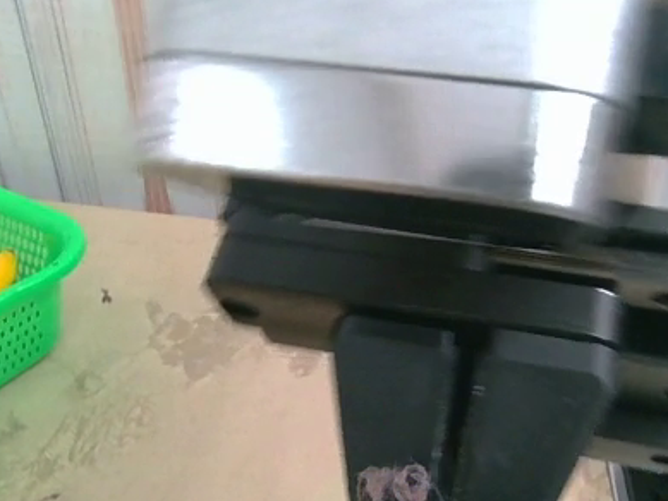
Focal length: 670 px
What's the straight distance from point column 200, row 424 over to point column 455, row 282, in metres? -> 0.425
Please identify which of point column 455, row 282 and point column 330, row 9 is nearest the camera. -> point column 330, row 9
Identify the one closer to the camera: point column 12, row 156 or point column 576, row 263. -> point column 576, row 263
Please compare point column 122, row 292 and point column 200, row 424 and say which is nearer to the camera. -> point column 200, row 424
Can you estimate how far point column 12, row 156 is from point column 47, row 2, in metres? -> 0.196
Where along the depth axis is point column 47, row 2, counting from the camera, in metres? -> 0.713
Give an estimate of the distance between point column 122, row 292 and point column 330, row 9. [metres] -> 0.608
